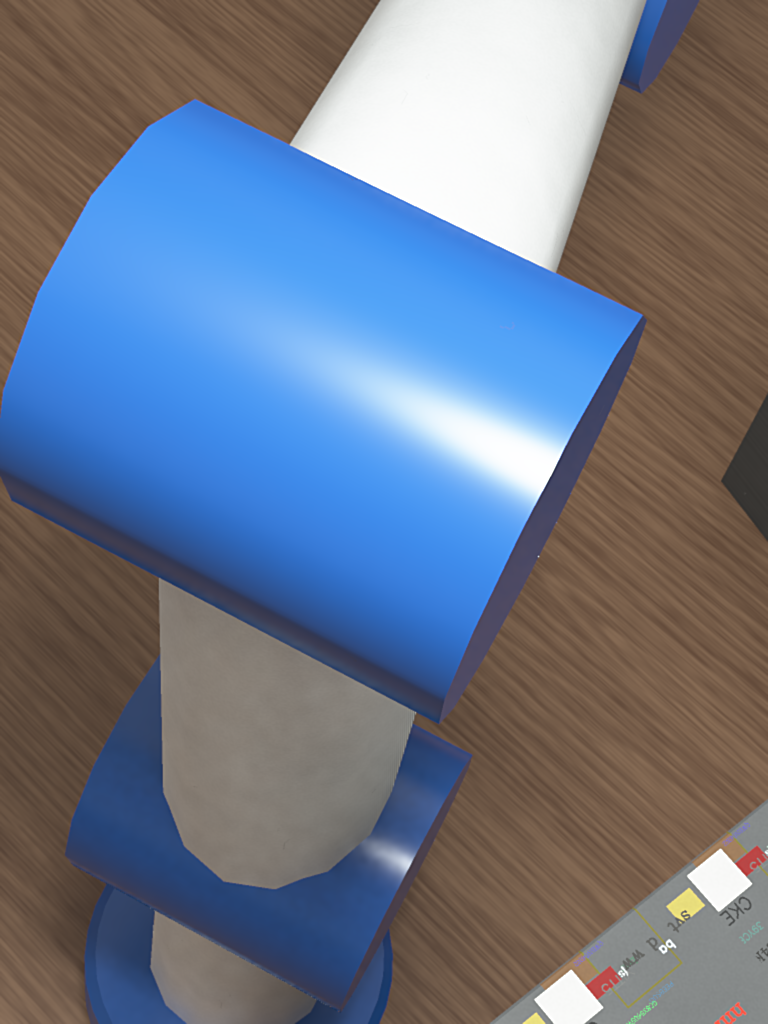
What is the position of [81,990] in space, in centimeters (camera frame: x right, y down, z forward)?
(-11.7, 18.5, 72.9)

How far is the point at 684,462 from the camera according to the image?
89.9 cm

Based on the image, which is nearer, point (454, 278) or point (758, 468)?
point (454, 278)

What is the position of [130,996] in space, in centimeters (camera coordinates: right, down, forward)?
(-9.4, 17.9, 69.5)

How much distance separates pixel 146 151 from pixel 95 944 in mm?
430

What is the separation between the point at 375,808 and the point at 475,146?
20.2cm

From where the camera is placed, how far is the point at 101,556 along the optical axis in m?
0.830

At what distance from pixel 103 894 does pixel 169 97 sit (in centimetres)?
44.4

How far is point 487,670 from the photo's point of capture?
82.6 centimetres

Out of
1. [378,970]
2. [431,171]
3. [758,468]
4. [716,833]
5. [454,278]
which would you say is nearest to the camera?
[454,278]

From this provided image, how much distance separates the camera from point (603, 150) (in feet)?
3.275

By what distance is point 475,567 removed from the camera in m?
0.326

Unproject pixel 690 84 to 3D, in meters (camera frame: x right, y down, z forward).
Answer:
(0.168, -0.234, 1.033)

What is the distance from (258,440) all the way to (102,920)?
42.0 centimetres

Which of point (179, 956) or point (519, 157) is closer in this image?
point (519, 157)

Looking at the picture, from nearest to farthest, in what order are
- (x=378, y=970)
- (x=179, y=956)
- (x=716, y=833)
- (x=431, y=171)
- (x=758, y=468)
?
1. (x=431, y=171)
2. (x=179, y=956)
3. (x=378, y=970)
4. (x=716, y=833)
5. (x=758, y=468)

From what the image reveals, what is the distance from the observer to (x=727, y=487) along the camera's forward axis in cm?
89.3

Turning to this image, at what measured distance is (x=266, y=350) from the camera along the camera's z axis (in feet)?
1.086

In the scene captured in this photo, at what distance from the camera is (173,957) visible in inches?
25.48

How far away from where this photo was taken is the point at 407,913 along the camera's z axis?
763 millimetres

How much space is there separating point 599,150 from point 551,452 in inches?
27.66

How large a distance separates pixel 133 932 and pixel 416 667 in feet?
1.315

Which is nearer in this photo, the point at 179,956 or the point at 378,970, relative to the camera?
the point at 179,956
